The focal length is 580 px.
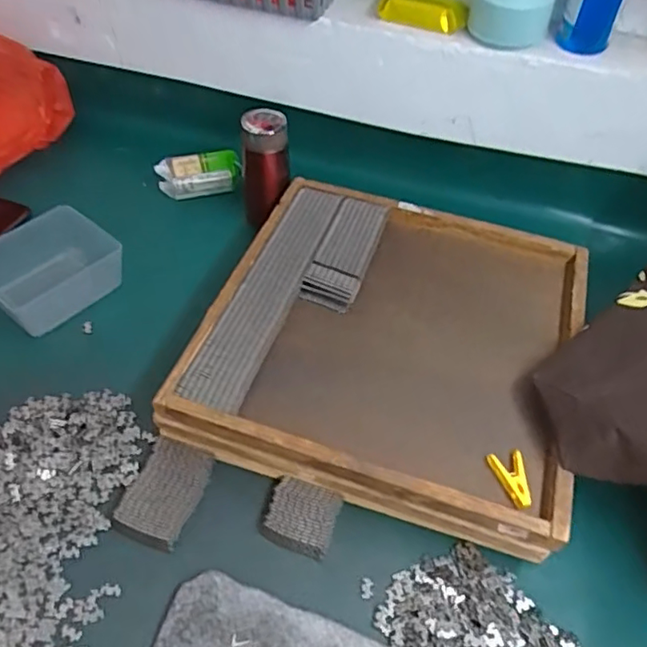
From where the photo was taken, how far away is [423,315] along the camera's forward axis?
69.8 centimetres

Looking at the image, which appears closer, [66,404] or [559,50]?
[66,404]

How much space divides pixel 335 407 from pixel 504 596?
0.786ft

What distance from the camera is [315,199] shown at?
791 mm

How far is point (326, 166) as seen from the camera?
0.96 m

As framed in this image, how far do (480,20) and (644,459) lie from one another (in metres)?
0.63

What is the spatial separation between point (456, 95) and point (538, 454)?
52.9cm

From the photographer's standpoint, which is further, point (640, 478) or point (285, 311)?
point (285, 311)

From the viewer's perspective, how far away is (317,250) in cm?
73.2

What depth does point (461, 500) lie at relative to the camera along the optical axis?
0.51 meters

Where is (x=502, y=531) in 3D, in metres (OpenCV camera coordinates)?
(0.158, 0.183, 0.515)

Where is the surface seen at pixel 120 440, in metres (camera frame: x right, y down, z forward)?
(-0.218, 0.126, 0.628)

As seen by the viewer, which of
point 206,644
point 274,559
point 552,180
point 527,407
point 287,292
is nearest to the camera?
point 206,644

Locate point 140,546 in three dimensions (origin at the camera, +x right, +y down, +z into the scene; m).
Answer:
(-0.173, 0.211, 0.552)

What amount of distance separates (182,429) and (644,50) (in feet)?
2.48

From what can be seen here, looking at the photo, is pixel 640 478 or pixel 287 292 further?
pixel 287 292

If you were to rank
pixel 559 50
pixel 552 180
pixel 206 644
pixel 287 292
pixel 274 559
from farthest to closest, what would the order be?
pixel 552 180 → pixel 559 50 → pixel 287 292 → pixel 274 559 → pixel 206 644

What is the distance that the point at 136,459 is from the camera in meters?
0.61

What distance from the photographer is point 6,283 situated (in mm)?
771

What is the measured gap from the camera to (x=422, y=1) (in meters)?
0.85

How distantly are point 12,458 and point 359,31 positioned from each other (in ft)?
2.32

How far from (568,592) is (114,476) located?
1.498ft

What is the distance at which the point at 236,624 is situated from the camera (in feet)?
1.67
